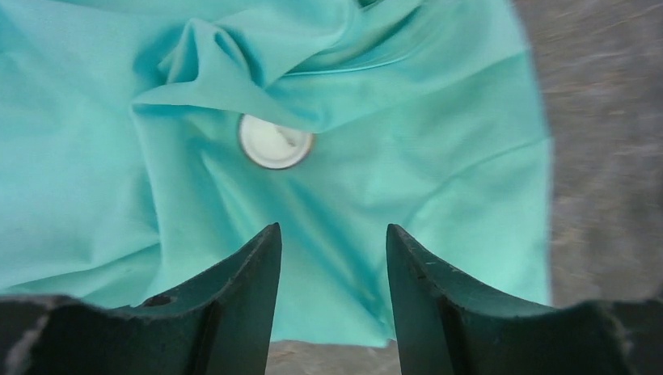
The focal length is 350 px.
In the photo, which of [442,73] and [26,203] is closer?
[442,73]

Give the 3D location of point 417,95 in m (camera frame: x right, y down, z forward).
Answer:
(0.046, -0.049, 0.186)

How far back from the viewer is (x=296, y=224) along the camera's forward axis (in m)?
0.206

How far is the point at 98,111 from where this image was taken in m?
0.207

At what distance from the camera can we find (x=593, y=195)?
0.716 feet

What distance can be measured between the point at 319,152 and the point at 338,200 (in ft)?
0.100

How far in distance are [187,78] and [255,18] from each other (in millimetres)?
50

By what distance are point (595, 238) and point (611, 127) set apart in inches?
2.83

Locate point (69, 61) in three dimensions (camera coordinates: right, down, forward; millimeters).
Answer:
(-120, -57, 161)

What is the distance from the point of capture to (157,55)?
0.583 ft

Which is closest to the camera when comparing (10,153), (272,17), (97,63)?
(97,63)

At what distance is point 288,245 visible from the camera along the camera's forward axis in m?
0.204

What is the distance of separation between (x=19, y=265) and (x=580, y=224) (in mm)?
353

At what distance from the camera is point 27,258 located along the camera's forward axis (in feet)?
0.720

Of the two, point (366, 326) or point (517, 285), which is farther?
point (517, 285)

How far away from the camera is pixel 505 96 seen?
0.197m

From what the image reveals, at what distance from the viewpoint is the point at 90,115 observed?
207 millimetres

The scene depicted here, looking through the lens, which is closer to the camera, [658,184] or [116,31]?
[116,31]

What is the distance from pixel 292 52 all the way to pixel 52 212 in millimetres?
178

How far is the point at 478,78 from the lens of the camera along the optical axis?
0.642 feet

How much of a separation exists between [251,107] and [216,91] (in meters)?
0.017

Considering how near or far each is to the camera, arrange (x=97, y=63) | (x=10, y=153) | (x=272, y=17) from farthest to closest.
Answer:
1. (x=10, y=153)
2. (x=272, y=17)
3. (x=97, y=63)

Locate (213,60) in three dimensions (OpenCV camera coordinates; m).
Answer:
(-0.053, -0.057, 0.156)
